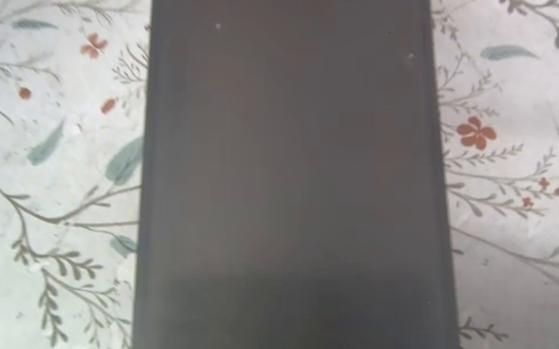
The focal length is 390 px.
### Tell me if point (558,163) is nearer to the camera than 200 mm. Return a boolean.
True

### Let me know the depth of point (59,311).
Around 176 mm

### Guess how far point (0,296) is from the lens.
Around 183 mm

